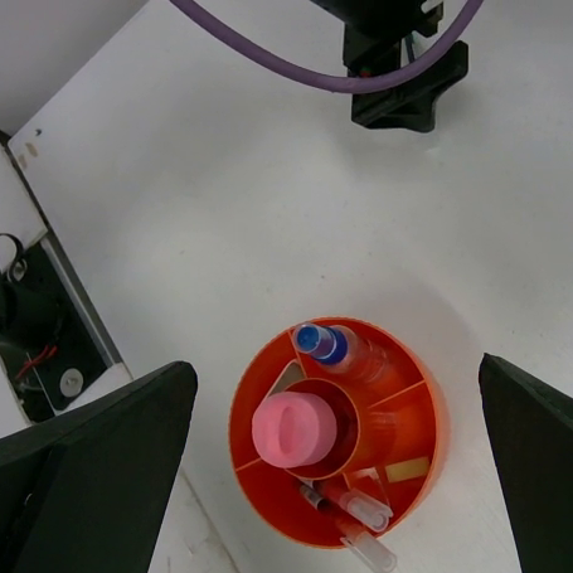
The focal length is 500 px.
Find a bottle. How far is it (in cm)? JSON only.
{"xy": [344, 353], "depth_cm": 30.6}
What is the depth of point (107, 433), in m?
0.098
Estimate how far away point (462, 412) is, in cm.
39.3
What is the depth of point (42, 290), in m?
0.563
